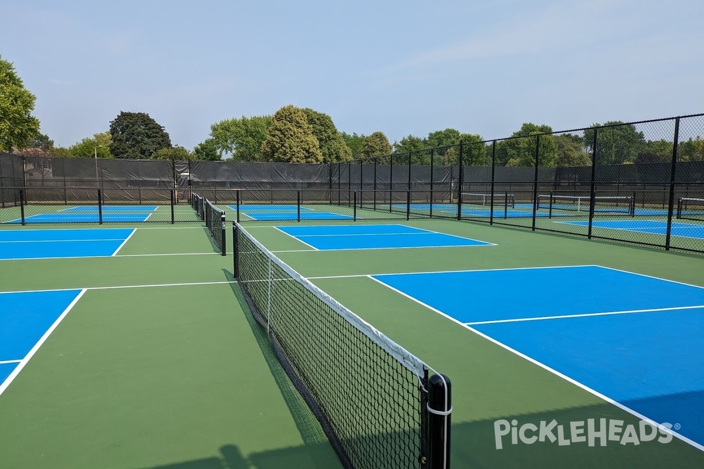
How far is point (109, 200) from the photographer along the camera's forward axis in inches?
1113

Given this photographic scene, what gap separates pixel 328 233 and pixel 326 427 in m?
12.2

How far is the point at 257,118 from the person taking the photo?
3093 inches

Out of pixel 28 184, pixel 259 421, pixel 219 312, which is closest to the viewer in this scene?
pixel 259 421

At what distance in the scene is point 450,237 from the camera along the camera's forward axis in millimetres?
14578

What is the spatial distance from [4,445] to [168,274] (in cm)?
559

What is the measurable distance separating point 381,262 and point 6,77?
3437 centimetres

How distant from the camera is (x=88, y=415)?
3576 mm

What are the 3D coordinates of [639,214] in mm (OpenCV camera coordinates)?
(13370, -915, 23922)

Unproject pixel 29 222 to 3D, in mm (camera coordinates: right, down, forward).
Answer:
(-11108, -414, 17672)

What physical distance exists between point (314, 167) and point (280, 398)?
28126mm

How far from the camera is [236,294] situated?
7207 millimetres

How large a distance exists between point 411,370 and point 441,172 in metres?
32.2

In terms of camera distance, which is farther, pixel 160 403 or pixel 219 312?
pixel 219 312

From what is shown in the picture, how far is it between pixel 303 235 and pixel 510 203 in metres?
21.6

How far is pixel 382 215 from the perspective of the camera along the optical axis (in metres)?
23.3

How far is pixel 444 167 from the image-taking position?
3338cm

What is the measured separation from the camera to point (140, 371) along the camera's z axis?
14.4 ft

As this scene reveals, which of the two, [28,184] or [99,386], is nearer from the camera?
[99,386]

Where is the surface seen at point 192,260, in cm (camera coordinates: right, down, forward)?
(-314, 50, 1010)

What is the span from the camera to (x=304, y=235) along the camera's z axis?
1470cm

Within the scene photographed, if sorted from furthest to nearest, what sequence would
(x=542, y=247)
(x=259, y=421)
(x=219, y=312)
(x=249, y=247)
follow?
(x=542, y=247)
(x=249, y=247)
(x=219, y=312)
(x=259, y=421)

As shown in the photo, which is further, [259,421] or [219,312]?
[219,312]
